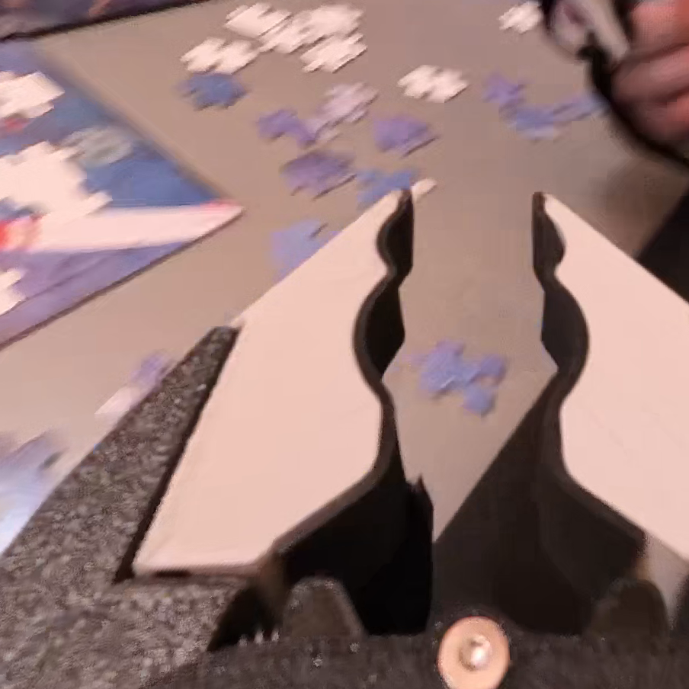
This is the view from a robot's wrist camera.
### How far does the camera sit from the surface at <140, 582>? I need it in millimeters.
71 millimeters.

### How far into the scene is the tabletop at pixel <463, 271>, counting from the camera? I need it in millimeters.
294 millimeters.

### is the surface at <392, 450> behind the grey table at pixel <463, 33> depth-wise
Nope.

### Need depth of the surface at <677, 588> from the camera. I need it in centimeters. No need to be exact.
6 centimeters.

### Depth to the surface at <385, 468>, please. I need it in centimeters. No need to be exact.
8 centimeters.

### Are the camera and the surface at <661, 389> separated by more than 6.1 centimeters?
Yep.

